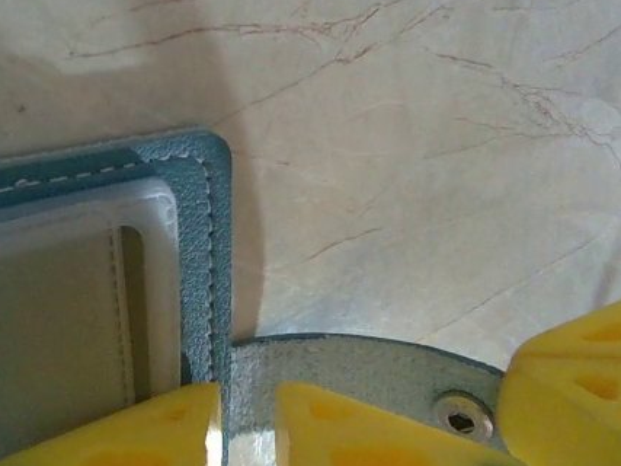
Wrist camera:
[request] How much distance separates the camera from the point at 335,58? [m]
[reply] approx. 0.088 m
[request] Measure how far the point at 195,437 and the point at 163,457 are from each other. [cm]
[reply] approx. 0.5 cm
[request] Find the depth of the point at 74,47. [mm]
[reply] approx. 62 mm
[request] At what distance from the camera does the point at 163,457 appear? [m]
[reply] approx. 0.068 m
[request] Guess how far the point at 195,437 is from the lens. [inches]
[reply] approx. 2.8 in
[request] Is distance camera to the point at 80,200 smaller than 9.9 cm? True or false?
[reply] true
